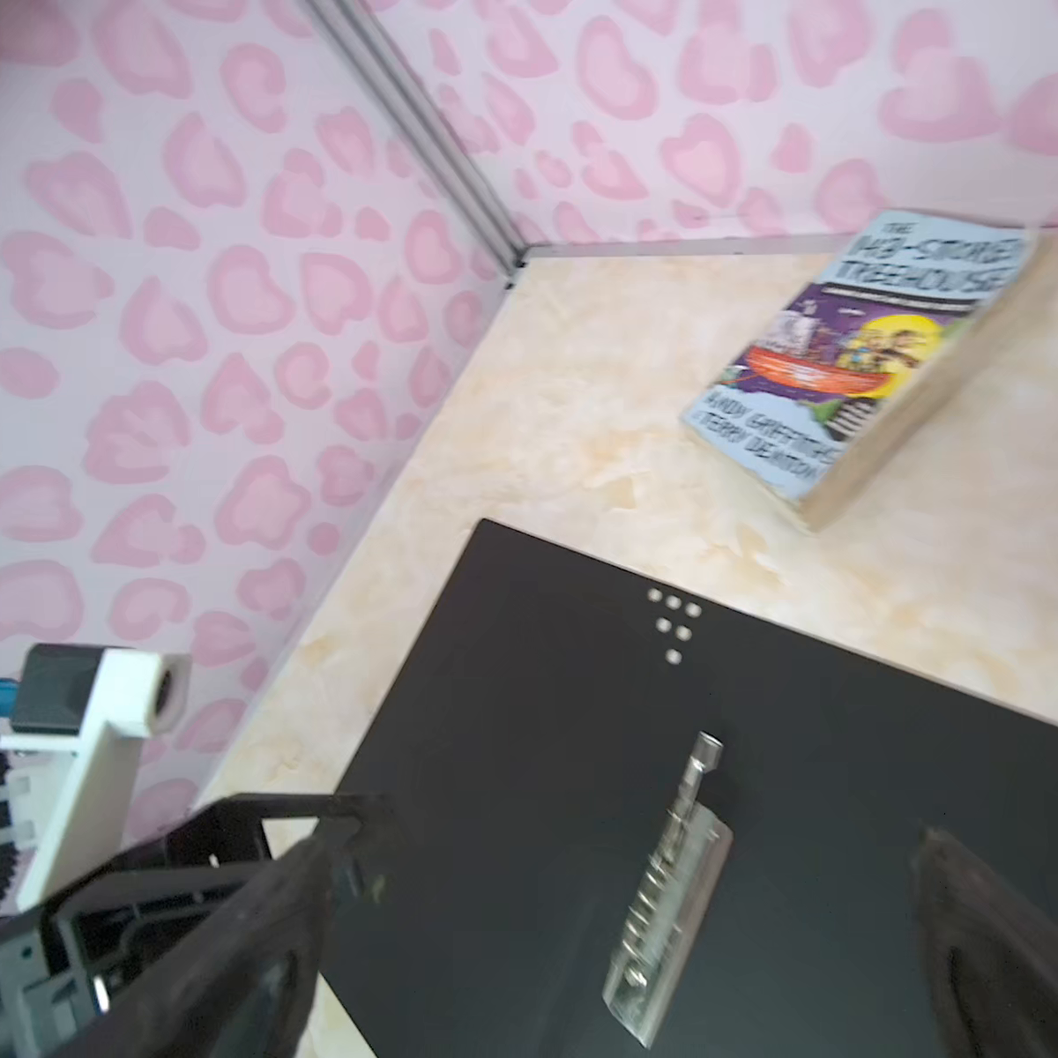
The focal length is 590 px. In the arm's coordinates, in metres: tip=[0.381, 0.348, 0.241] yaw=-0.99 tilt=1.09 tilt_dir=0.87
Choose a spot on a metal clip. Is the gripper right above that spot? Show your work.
Metal clip: at (666, 912)
Spot straight below the gripper: (860, 901)
Gap right in the picture ≈ -0.094 m
Gap up in the picture ≈ -0.003 m
Picture right, in the arm's axes = (cos(yaw), sin(yaw)) = (cos(-0.99), sin(-0.99)) = (0.549, -0.836)
Picture up, in the arm's axes = (-sin(yaw), cos(yaw)) = (0.836, 0.549)
Move = gap right × picture right + gap up × picture up = -0.094 × (0.549, -0.836) + (-0.003) × (0.836, 0.549) = (-0.054, 0.077) m
Goal = tip + move = (0.381, 0.348) + (-0.054, 0.077) = (0.327, 0.425) m
Distance to move = √((-0.054)² + 0.077²) = 0.094 m
Lined up (within 0.02 m)? 0.094 ≥ 0.02, so no
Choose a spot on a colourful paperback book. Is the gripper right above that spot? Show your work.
Colourful paperback book: at (830, 387)
Spot straight below the gripper: (860, 901)
Gap right in the picture ≈ 0.041 m, after correcting for the viewing angle (in raw pixels, the point is left of the landing spot)
Gap up in the picture ≈ 0.252 m
Picture right, in the arm's axes = (cos(yaw), sin(yaw)) = (cos(-0.99), sin(-0.99)) = (0.549, -0.836)
Picture up, in the arm's axes = (-sin(yaw), cos(yaw)) = (0.836, 0.549)
Move = gap right × picture right + gap up × picture up = 0.041 × (0.549, -0.836) + 0.252 × (0.836, 0.549) = (0.233, 0.104) m
Goal = tip + move = (0.381, 0.348) + (0.233, 0.104) = (0.614, 0.452) m
Distance to move = √(0.233² + 0.104²) = 0.255 m
Lined up (within 0.02 m)? 0.255 ≥ 0.02, so no
